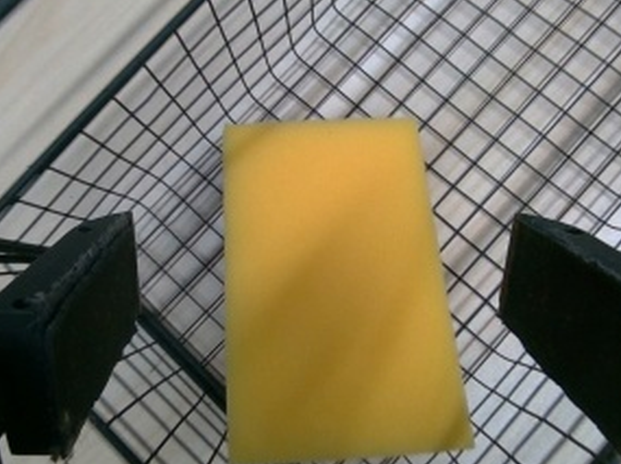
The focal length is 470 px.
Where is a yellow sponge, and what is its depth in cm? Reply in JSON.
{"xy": [345, 380], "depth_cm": 13.6}
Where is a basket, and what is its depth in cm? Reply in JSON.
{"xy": [552, 53], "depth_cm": 19.4}
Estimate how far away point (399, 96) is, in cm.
19.7
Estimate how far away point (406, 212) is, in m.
0.15
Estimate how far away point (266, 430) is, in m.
0.13
